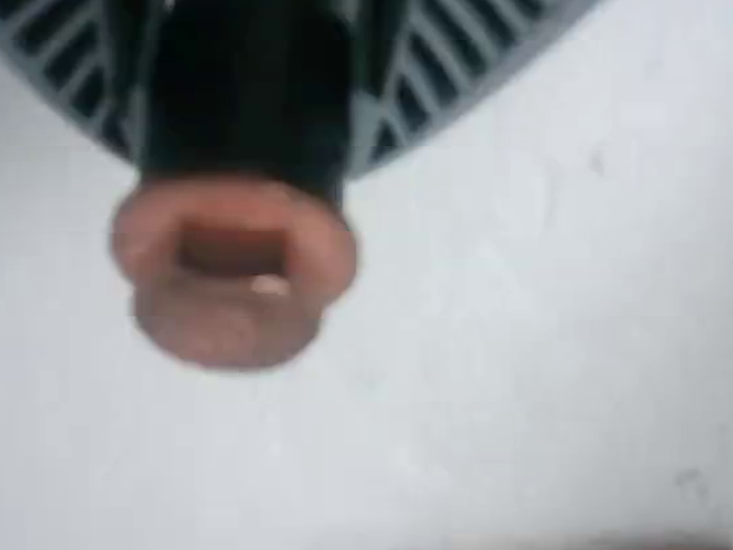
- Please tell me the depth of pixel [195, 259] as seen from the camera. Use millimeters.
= 102
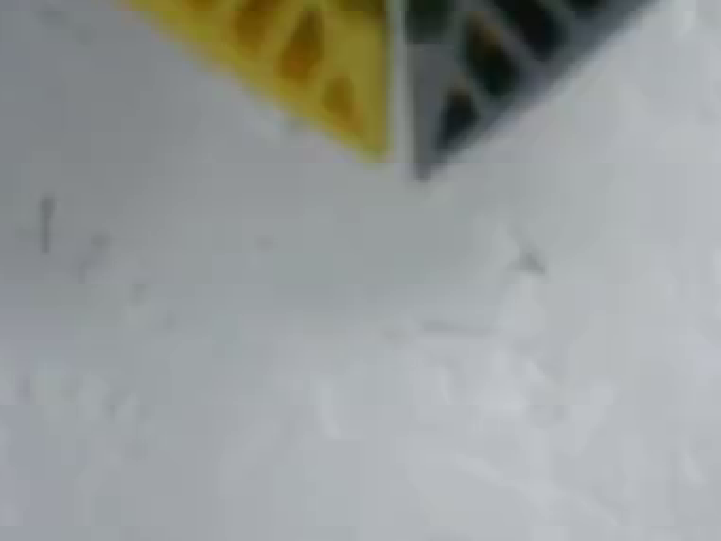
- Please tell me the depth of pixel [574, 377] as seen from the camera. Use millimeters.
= 147
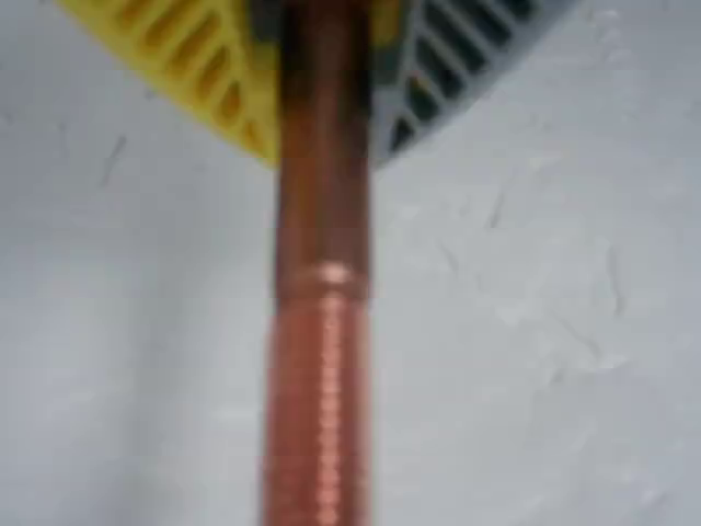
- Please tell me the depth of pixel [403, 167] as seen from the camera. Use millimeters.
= 153
